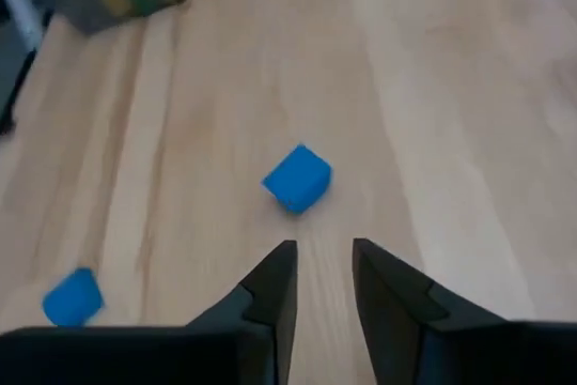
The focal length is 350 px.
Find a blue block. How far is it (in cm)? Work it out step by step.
Location: (299, 180)
Opposite edges: (279, 201), (321, 158)
Size in pixels = sqrt((321 - 279)**2 + (201 - 158)**2) = 60 px
Physical size ~ 3.9 cm
Distance = focal length * physical size / size in pixels = 350 * 3.9 / 60 = 22.8 cm
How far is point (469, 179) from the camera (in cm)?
21.1
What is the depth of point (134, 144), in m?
0.324
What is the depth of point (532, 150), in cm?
20.8
